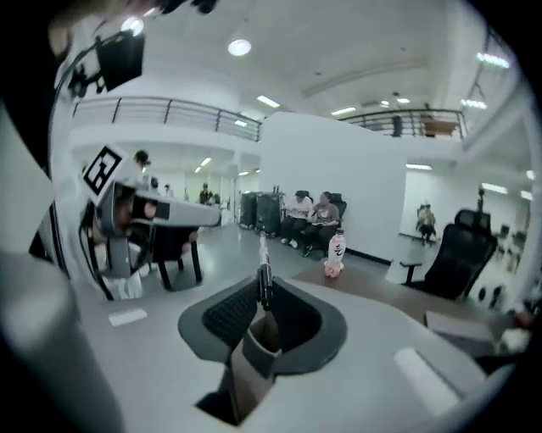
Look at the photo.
In terms of distance from the camera, does the point at (248, 203) exceed the point at (221, 276)? Reply YES or NO.
YES
In terms of distance from the camera, does the point at (222, 244) exceed the point at (257, 234)? Reply YES or NO.
NO
In terms of distance from the camera, does the point at (389, 212) exceed the point at (329, 156)? Reply YES or NO.
NO
Find the depth of the point at (276, 199). [feet] Digits only.
9.4
Measure the straight-line distance from the point at (329, 156) to the point at (276, 199). [feet] Digits only.
4.7
